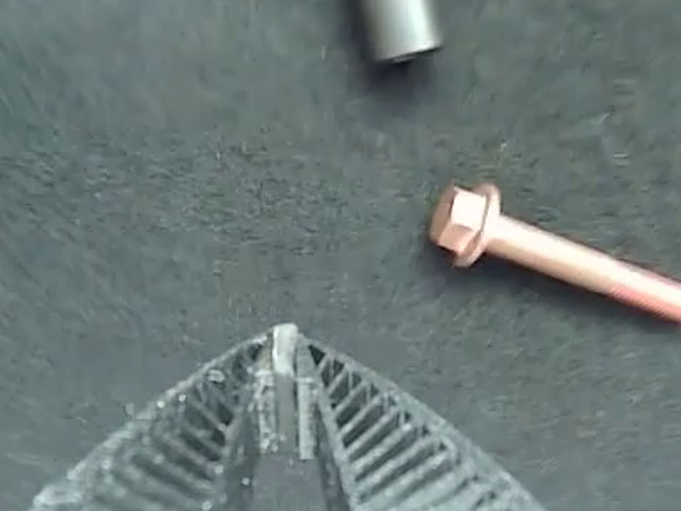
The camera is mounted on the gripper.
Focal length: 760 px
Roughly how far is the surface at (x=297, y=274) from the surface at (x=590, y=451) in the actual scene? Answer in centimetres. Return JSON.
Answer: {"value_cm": 9.2}
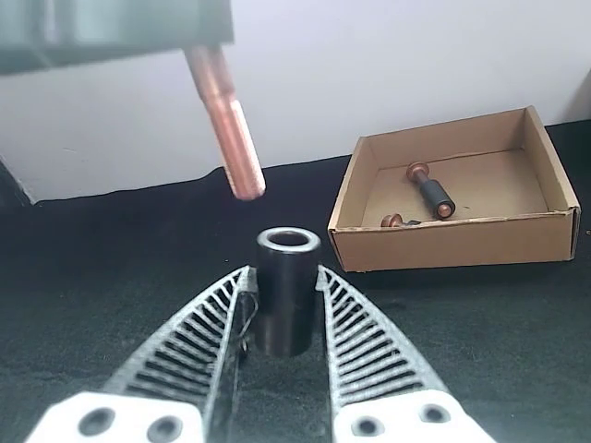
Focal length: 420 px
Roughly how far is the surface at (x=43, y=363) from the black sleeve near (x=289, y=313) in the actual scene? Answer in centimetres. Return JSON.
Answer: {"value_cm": 32.8}
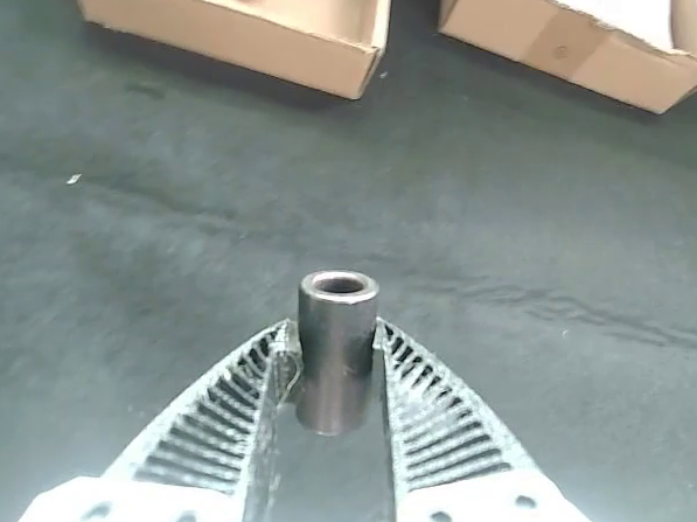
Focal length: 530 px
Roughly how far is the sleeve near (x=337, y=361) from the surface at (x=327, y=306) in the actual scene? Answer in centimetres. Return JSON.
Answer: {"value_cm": 1.5}
